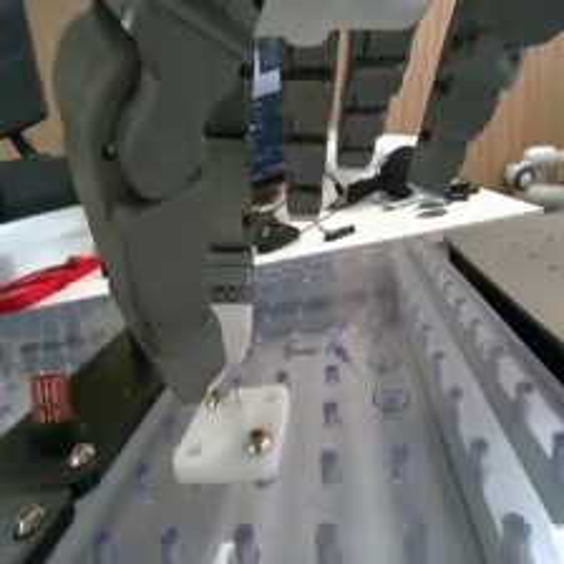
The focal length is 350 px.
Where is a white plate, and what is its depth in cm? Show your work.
Position in the image: (220, 464)
Edge pixels: (230, 389), (230, 482)
Size in the image = 482 − 389 = 93 px
Physical size ≈ 3.5 cm
Depth = focal length × physical size ÷ size in the image = 350 × 3.5 ÷ 93 = 13.2 cm
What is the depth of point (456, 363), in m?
0.15
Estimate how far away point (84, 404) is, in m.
0.17
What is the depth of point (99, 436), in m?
0.15
